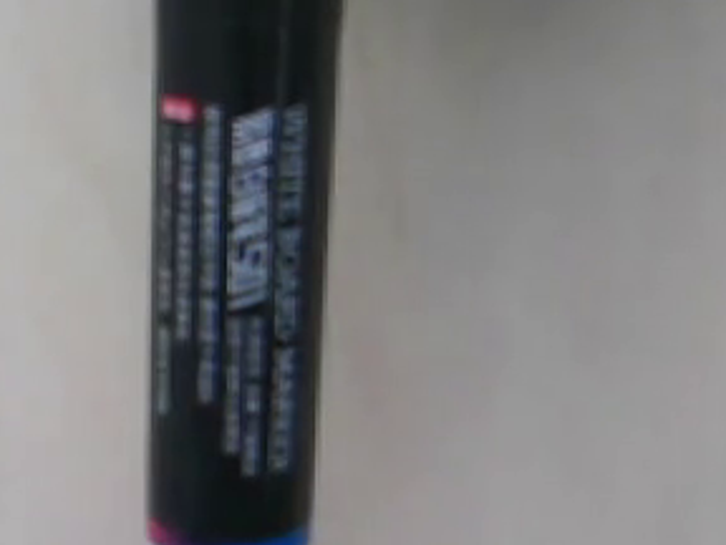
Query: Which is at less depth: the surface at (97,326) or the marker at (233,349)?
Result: marker at (233,349)
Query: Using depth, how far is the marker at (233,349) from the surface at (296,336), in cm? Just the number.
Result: 0.5
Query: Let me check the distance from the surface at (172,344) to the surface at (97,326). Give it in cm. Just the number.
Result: 6.5
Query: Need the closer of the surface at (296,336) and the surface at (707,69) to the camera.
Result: surface at (296,336)
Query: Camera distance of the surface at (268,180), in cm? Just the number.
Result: 8.8
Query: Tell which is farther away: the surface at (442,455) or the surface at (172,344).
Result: surface at (442,455)
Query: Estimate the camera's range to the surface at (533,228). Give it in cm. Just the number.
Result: 14.7
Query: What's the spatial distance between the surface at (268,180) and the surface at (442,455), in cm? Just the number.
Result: 7.3
